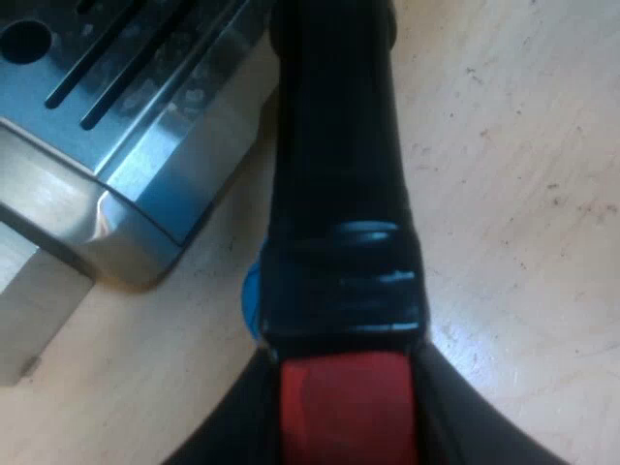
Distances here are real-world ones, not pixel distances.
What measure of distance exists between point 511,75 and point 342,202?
0.689 feet

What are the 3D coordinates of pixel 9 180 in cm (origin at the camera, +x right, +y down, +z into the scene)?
(-10.7, -2.3, 20.5)

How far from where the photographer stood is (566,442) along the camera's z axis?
0.23m

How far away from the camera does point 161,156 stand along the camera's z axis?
20.7cm

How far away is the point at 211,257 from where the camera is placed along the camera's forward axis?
251 mm

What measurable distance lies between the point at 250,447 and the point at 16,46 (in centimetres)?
19.6

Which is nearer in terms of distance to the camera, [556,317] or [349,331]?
[349,331]

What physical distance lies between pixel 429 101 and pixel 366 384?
0.681 feet

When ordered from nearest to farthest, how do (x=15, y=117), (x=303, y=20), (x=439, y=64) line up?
(x=303, y=20)
(x=15, y=117)
(x=439, y=64)

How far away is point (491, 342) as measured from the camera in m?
0.24

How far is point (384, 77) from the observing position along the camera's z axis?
109 millimetres

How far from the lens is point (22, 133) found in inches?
8.12

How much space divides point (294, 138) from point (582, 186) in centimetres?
19.3

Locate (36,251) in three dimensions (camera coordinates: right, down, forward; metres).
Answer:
(-0.095, 0.001, 0.201)

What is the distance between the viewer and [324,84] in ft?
0.36

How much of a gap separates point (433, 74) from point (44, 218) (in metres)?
0.18

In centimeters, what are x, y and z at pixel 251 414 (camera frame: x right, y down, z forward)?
(-1.0, 2.5, 8.7)

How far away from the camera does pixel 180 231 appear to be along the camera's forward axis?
0.23m

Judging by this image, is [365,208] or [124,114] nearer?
[365,208]

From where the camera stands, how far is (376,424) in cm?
8.8

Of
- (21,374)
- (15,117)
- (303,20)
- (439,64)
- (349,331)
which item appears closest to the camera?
(349,331)

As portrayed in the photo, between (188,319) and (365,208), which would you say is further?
(188,319)
